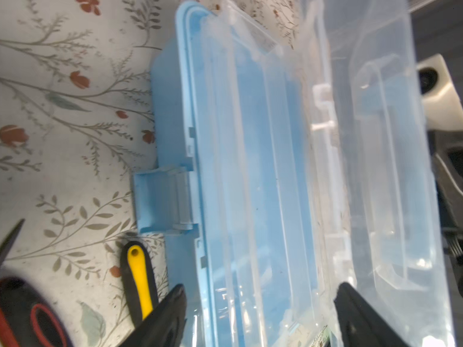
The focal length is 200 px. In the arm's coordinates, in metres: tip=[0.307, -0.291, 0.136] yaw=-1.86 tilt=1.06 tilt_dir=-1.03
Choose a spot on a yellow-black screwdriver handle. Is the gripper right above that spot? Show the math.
Yellow-black screwdriver handle: at (138, 277)
Going straight down, the gripper lands at: (153, 270)
Error right in the picture: about -0.012 m
Error up in the picture: about -0.002 m
Picture right, in the arm's axes = (cos(yaw), sin(yaw)) = (cos(-1.86), sin(-1.86)) = (-0.285, -0.958)
Picture up, in the arm's axes = (-sin(yaw), cos(yaw)) = (0.958, -0.285)
Move = error right * picture right + error up * picture up = -0.012 * (-0.285, -0.958) + (-0.002) * (0.958, -0.285) = (0.002, 0.012) m
Goal = tip + move = (0.307, -0.291) + (0.002, 0.012) = (0.309, -0.279) m
Distance to move = sqrt(0.002^2 + 0.012^2) = 0.012 m
Lined up (within 0.02 m)? 0.012 < 0.02, so yes
